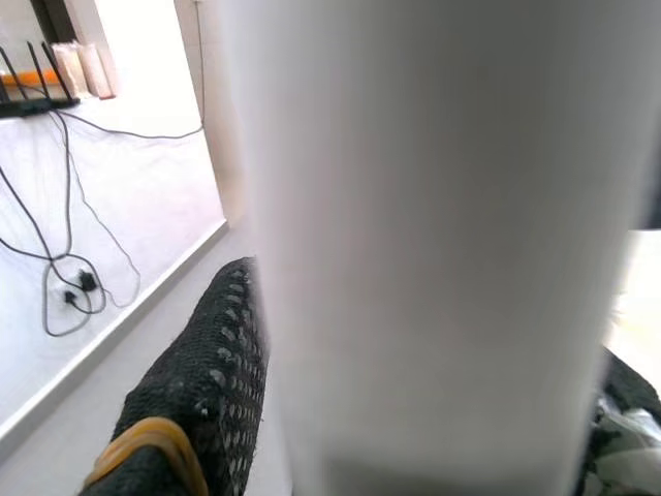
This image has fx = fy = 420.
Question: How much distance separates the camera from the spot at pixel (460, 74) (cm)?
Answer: Approx. 7.9 cm.

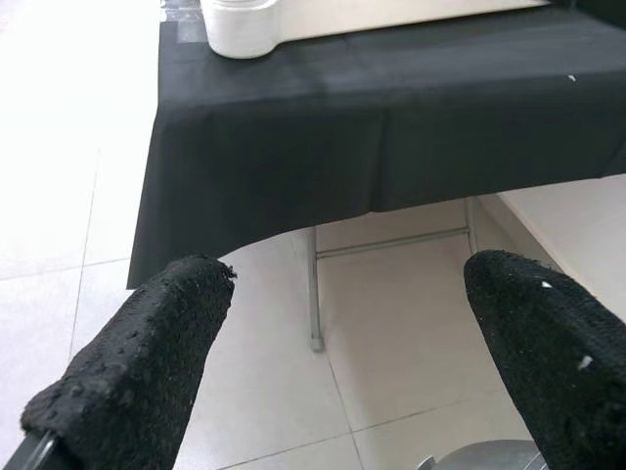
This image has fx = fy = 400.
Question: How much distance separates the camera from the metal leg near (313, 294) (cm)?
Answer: Approx. 95.1 cm.

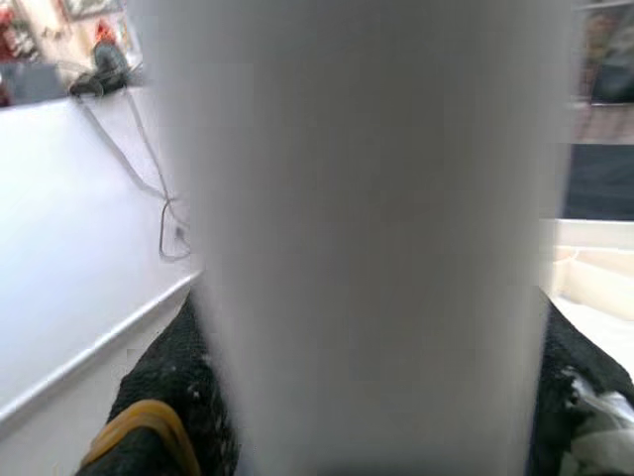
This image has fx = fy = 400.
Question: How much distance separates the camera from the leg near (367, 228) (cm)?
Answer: Approx. 5.9 cm.

